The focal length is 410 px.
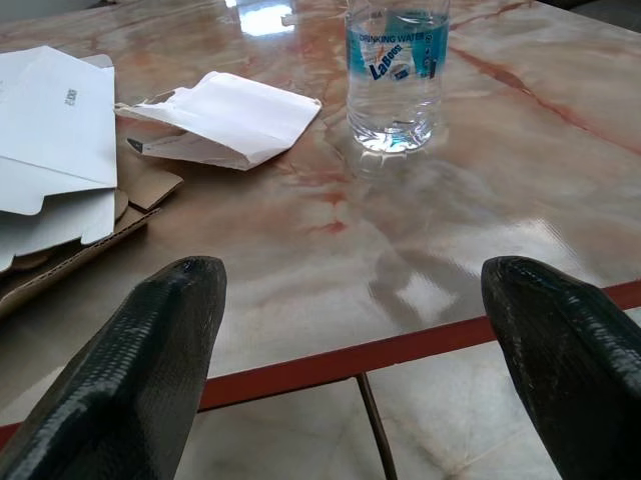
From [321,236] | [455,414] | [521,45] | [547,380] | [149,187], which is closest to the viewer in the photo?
[547,380]

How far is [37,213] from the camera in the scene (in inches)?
7.04

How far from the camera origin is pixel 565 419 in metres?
0.068

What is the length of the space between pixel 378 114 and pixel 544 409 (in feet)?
0.589

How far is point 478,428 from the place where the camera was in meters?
0.825

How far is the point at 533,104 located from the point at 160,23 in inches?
21.63

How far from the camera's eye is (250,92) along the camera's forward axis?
28.8 cm

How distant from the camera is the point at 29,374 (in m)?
0.149

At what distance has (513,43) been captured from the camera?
1.166 ft

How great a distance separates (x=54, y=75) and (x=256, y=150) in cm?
21.0

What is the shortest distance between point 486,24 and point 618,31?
0.113m

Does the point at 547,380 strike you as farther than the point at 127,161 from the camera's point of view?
No

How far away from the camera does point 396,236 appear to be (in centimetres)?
18.3

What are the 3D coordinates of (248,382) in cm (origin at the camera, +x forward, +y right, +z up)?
(14.3, -2.6, -5.0)

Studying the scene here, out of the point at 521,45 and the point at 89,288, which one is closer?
the point at 89,288

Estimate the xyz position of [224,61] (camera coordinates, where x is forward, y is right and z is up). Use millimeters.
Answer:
(409, -98, 179)

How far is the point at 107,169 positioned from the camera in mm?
219

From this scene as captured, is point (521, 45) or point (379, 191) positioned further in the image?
point (521, 45)

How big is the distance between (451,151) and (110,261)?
0.614 ft

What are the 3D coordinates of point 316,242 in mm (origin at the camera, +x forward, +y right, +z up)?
(186, -3, -2)

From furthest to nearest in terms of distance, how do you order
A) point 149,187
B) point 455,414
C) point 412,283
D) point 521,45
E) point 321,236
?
1. point 455,414
2. point 521,45
3. point 149,187
4. point 321,236
5. point 412,283

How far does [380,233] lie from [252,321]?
0.069 m

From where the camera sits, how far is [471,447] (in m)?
0.802
